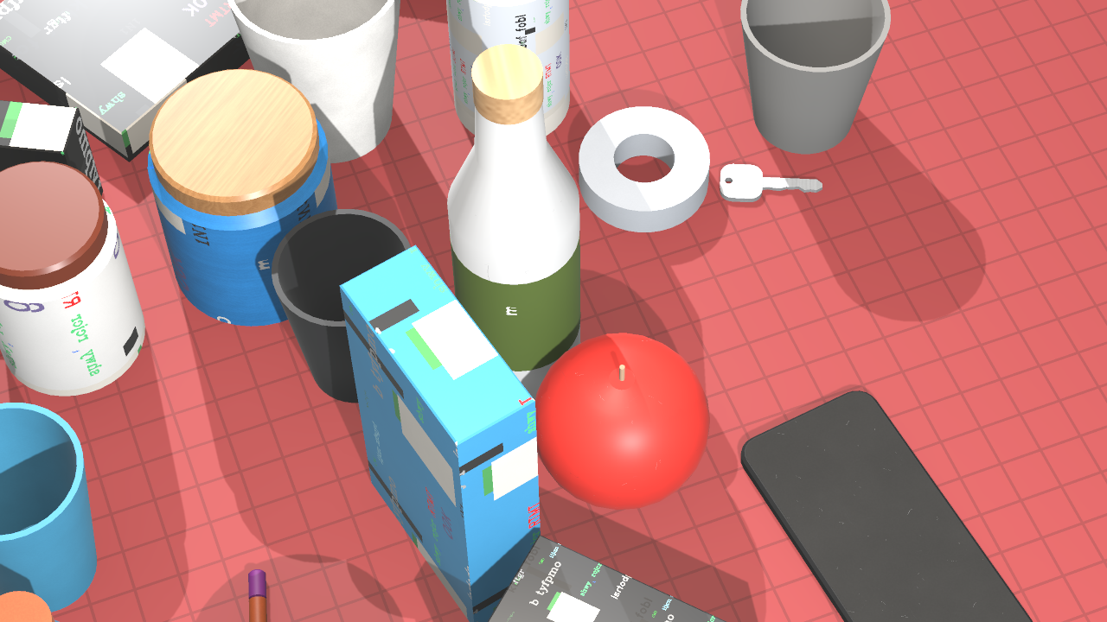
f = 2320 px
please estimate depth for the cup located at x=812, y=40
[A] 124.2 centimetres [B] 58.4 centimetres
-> A
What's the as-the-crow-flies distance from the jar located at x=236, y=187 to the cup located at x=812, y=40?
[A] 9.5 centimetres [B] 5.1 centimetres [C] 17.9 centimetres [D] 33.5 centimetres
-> D
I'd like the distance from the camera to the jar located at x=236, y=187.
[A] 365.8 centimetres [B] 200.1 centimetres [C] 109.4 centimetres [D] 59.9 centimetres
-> C
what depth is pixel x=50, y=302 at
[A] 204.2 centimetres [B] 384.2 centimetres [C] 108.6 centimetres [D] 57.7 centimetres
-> C
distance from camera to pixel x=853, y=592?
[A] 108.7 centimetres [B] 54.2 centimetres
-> A
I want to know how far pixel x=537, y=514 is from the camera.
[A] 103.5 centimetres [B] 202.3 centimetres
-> A
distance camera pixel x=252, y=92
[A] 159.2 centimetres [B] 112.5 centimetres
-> B
